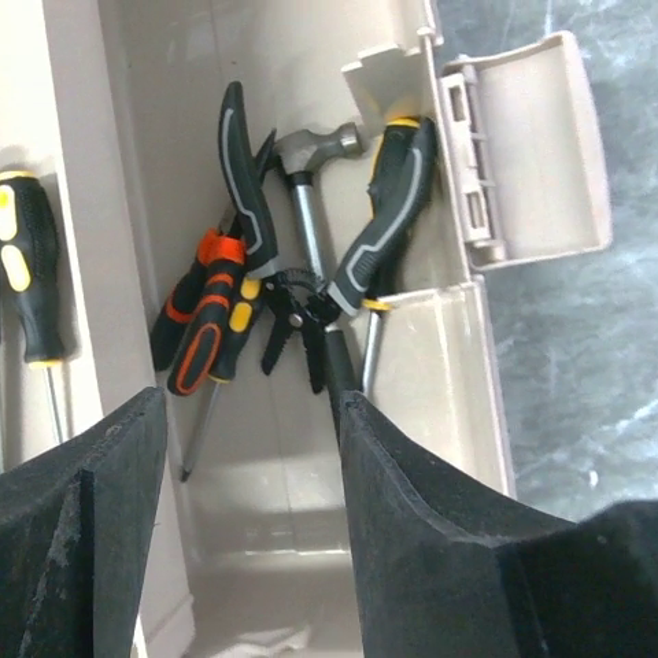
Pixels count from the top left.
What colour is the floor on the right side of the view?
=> The floor is a mottled bluish grey.
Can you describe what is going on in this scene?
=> A camera looks down into an open beige plastic toolbox holding a handful of hand tools, including a hammer, screwdrivers and plier-like tools. Two dark gripper fingers reach in from the bottom of the view, and another screwdriver lies in a separate section on the left.
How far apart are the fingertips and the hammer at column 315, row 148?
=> 229 mm.
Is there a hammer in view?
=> Yes, a claw hammer is lying among the other tools.
